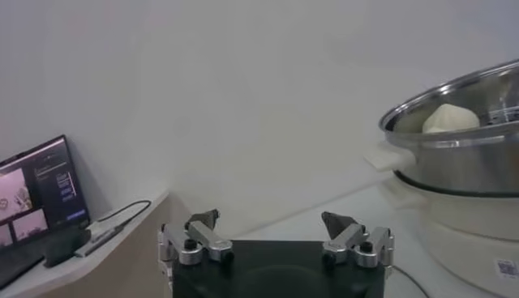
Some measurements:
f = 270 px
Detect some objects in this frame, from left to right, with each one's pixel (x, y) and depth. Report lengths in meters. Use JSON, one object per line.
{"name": "black laptop", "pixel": [41, 197], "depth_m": 0.714}
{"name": "black computer mouse", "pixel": [62, 248], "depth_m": 0.478}
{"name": "white electric steamer pot", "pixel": [464, 185], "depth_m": 0.281}
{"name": "metal steamer basket", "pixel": [483, 161], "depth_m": 0.256}

